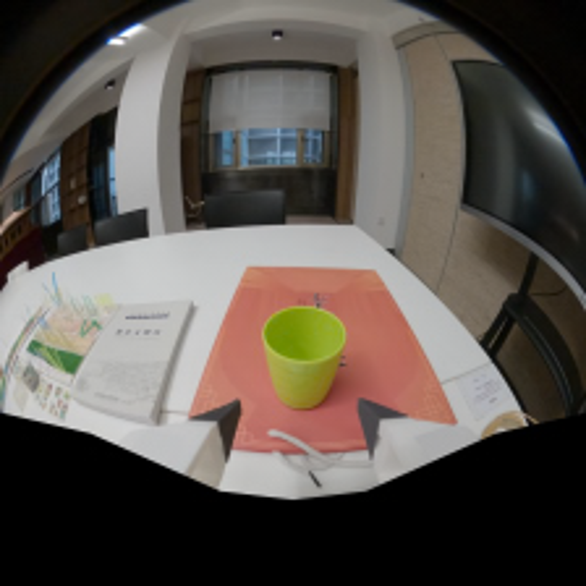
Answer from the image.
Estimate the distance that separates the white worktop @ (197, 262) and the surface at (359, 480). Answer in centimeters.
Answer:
About 58 cm.
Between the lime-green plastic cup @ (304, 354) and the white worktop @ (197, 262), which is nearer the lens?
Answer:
The lime-green plastic cup.
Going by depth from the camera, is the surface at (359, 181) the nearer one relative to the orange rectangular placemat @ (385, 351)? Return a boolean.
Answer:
False
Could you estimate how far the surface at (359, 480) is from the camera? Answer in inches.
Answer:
About 6 in.
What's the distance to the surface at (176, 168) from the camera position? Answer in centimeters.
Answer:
About 226 cm.
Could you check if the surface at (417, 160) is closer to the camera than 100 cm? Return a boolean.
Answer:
False
